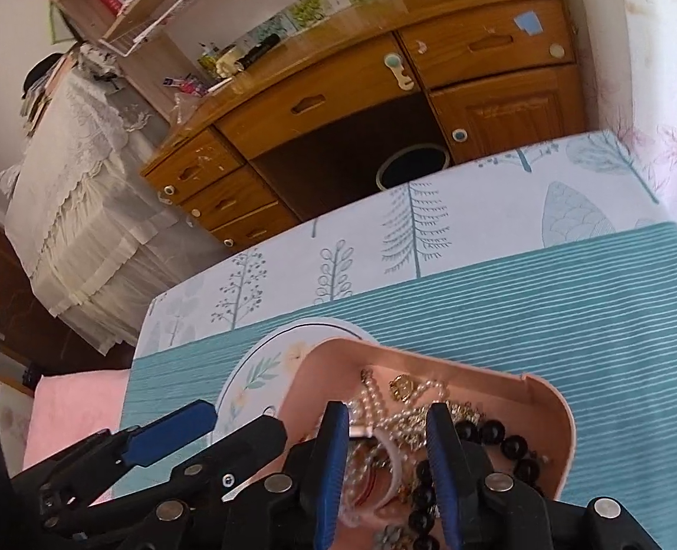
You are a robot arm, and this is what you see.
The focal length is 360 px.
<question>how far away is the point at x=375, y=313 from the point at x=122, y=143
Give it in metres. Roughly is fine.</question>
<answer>Somewhere around 1.47 metres.</answer>
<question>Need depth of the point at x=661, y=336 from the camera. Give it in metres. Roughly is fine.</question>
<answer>The camera is 0.18 metres from the point at x=661, y=336.</answer>
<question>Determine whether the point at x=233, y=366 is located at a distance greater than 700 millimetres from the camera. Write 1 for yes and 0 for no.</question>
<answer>0</answer>
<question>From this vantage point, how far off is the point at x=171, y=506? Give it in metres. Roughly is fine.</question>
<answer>Maybe 0.06 metres.</answer>
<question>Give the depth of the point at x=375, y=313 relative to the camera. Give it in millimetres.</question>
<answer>The camera is 329 millimetres from the point at x=375, y=313.</answer>
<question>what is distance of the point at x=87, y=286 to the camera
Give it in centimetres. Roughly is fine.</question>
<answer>Around 170 centimetres.</answer>
